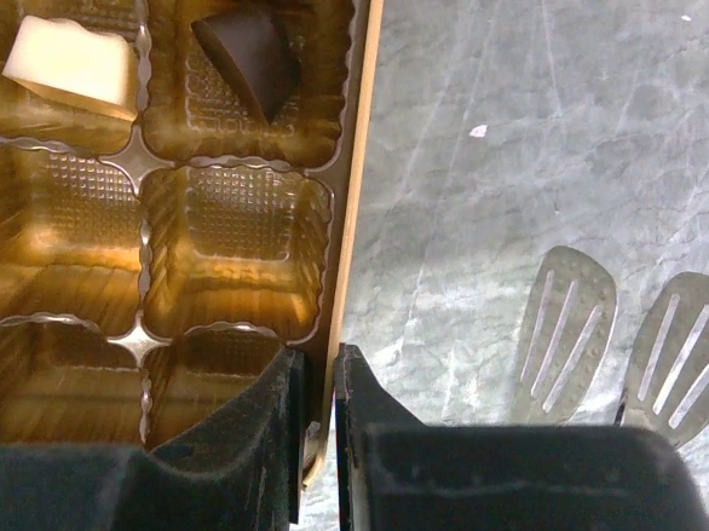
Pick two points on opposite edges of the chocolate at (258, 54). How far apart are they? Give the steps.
True size: about 2.1 cm
Edges: (222, 78), (286, 37)
Size in pixels = sqrt((286 - 222)^2 + (78 - 37)^2) = 76 px
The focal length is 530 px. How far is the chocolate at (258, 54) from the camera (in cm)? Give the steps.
Depth = focal length * true size / size in pixels = 530 * 2.1 / 76 = 14.6 cm
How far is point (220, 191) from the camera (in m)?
0.153
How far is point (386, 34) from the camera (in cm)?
16.0
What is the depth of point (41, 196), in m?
0.150
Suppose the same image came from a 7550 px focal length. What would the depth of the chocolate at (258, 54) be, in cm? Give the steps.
Depth = focal length * true size / size in pixels = 7550 * 2.1 / 76 = 208.6 cm
